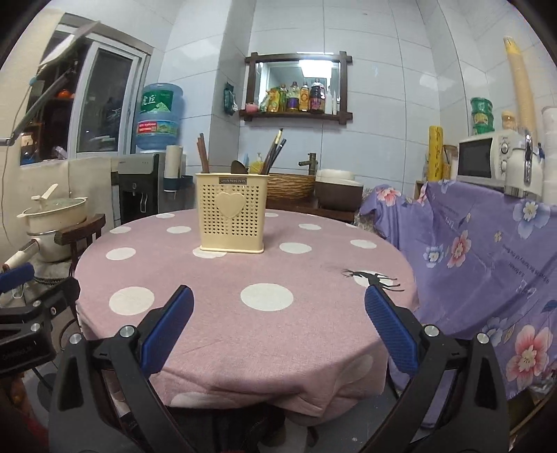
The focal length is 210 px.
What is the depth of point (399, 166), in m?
1.260
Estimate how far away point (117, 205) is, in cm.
99.4
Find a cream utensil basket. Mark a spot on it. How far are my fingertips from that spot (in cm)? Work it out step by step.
Where the fingertips would meet: at (280, 284), depth ≈ 12.9 cm
Cream utensil basket: at (230, 202), depth ≈ 39.7 cm
Ahead = object depth - fingertip depth = 39.7 - 12.9 = 26.8 cm
Right of the fingertips ≈ -9.2 cm
Down from the fingertips ≈ -8.0 cm
Distance = √(ahead² + right² + down²) = √(26.8² + (-9.2)² + (-8.0)²) = 29.4 cm
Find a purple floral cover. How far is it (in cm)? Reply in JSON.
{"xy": [455, 222], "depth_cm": 71.1}
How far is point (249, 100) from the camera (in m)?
1.351
